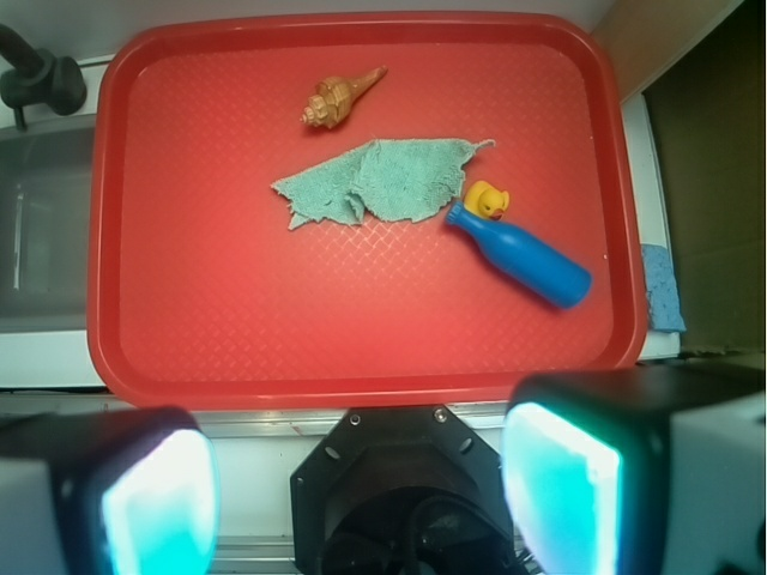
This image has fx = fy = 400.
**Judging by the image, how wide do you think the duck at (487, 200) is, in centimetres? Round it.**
3 centimetres

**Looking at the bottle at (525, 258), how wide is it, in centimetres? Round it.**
3 centimetres

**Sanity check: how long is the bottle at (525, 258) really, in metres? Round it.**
0.11 metres

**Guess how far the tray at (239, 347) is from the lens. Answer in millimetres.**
300 millimetres

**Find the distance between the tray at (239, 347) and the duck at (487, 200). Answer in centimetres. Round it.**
22 centimetres

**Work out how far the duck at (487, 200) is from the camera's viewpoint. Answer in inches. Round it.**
12 inches

